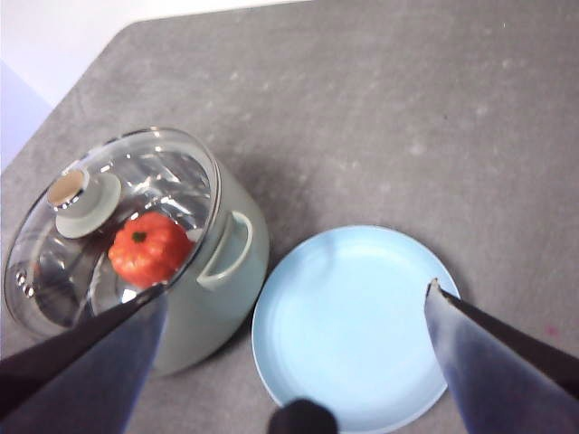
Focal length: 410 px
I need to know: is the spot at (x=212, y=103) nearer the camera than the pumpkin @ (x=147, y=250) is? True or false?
False
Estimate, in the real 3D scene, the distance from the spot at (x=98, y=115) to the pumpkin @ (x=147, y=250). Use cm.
Somewhere around 50.3 centimetres.
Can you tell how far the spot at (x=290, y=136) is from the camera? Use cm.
Somewhere near 56.9 centimetres.
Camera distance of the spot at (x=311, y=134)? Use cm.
That's 55.7 centimetres.
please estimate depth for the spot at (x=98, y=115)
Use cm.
Its depth is about 78.4 centimetres.
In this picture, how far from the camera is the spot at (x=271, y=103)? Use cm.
62.1 centimetres, roughly.
